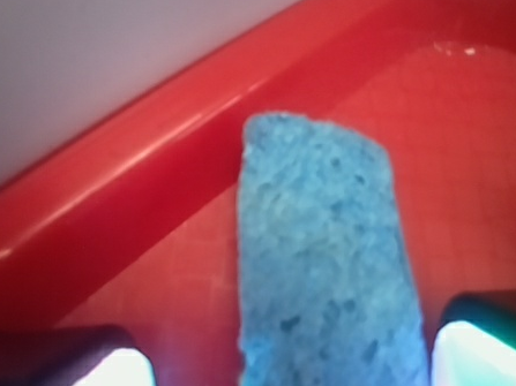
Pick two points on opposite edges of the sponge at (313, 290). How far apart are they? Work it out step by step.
True size ≈ 2.6 cm
Endpoints: (239, 292), (416, 288)
Size in the image = sqrt((416 - 239)^2 + (292 - 288)^2) = 177 px
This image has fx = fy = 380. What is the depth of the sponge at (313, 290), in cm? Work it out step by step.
Distance from the camera = focal length * true size / size in the image = 380 * 2.6 / 177 = 5.6 cm
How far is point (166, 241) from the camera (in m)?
0.07
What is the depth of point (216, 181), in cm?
7.7
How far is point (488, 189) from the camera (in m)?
0.09
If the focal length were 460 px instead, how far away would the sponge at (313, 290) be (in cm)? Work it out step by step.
Distance from the camera = focal length * true size / size in the image = 460 * 2.6 / 177 = 6.8 cm
